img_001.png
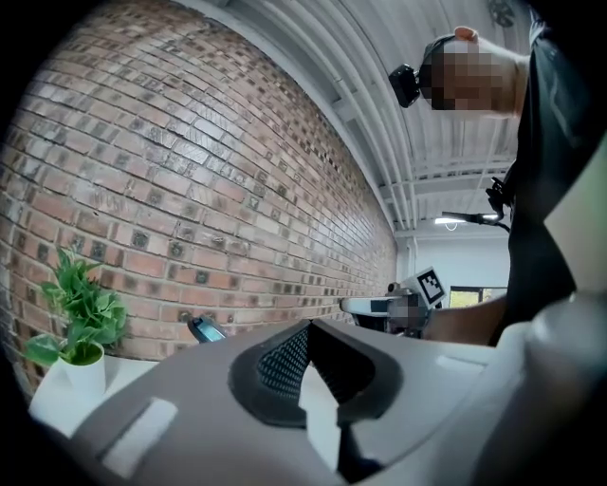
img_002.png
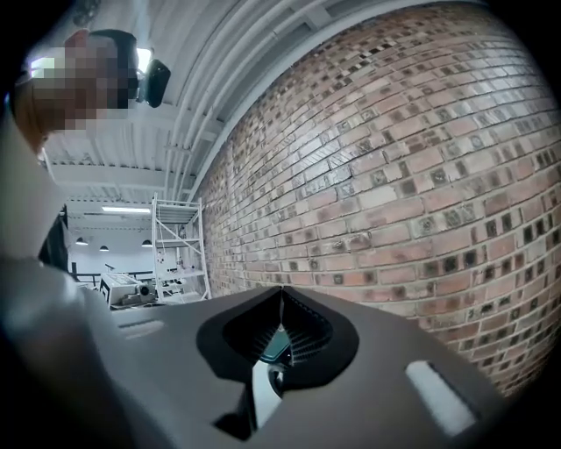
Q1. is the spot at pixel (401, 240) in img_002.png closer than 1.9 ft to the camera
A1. yes

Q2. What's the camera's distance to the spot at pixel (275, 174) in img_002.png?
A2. Somewhere near 2.2 ft.

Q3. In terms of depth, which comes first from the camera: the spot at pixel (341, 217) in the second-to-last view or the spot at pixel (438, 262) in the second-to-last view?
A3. The spot at pixel (341, 217) in the second-to-last view is closer.

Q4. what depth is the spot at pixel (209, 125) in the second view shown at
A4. Depth: 4.5 ft.

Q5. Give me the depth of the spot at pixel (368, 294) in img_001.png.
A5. The spot at pixel (368, 294) in img_001.png sits about 4.8 ft away.

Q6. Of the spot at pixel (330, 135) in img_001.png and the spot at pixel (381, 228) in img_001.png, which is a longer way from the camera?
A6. The spot at pixel (381, 228) in img_001.png sits farther back.

